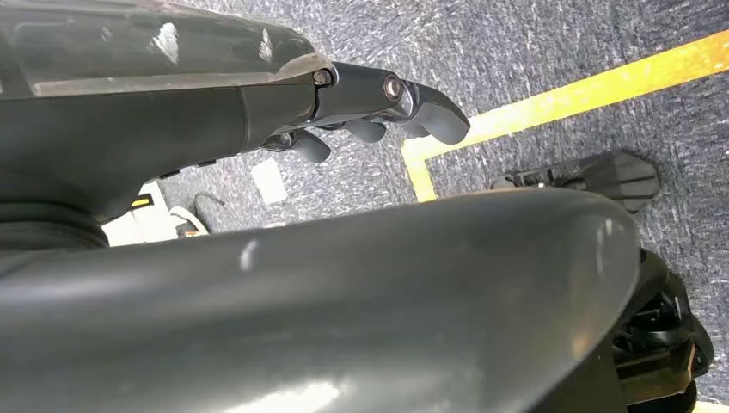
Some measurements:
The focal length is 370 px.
What is the distance between the camera and the surface at (567, 174) (m)? No need to be exact.
0.56
Checking: how far is the surface at (499, 67) from my camera right now (m)? No need to be exact.
0.59
How far would I have to move to get from the surface at (165, 223) to the surface at (622, 60) in a straight line (m)? No need to be exact.
1.51
Checking: how far is the surface at (459, 51) from my camera right now (m)? No need to be exact.
0.62
Find the distance between the surface at (667, 190) and the camera. Report lengths in m. No need to be exact.
0.51
Which is the closer of the two, the surface at (622, 60) or the surface at (501, 33)?
surface at (622, 60)
What's the camera's distance to the surface at (165, 223) (m)? No need to be exact.
1.46
